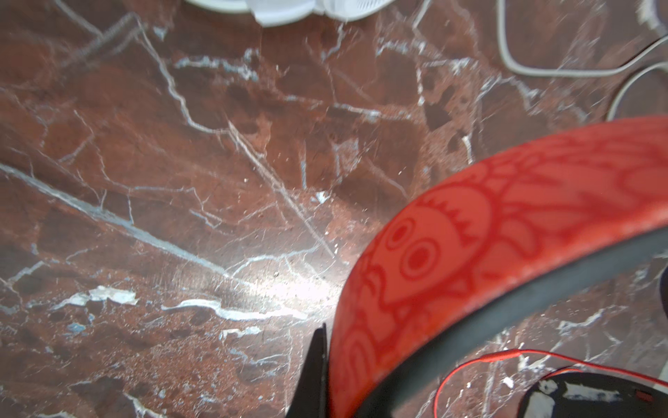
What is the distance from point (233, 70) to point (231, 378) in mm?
259

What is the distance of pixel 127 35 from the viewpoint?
0.154 metres

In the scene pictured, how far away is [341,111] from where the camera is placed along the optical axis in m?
0.198

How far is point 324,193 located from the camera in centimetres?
21.0

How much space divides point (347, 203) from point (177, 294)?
0.164m

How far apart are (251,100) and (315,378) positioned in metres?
0.177

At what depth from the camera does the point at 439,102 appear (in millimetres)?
217

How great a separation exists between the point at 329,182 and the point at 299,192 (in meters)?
0.028

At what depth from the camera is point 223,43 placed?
0.550ft

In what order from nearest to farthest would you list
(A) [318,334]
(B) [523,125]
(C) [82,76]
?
1. (A) [318,334]
2. (C) [82,76]
3. (B) [523,125]

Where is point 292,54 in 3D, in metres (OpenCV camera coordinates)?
(-0.031, -0.110, 0.179)

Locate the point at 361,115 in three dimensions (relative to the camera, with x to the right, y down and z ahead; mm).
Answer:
(25, -75, 203)

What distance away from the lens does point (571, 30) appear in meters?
0.233

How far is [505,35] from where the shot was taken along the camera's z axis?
21.7cm

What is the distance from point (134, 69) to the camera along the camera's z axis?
159mm

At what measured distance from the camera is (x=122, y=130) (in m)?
0.165

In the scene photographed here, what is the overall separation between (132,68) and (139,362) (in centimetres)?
22.2

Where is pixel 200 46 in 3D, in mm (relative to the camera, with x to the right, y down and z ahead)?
(-93, -107, 165)

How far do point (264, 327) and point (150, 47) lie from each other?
0.745 ft

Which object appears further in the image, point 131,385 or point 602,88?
point 602,88

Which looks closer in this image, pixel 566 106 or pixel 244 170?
pixel 244 170

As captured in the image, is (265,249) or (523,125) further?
(523,125)

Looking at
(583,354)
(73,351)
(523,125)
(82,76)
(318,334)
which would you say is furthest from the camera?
(583,354)
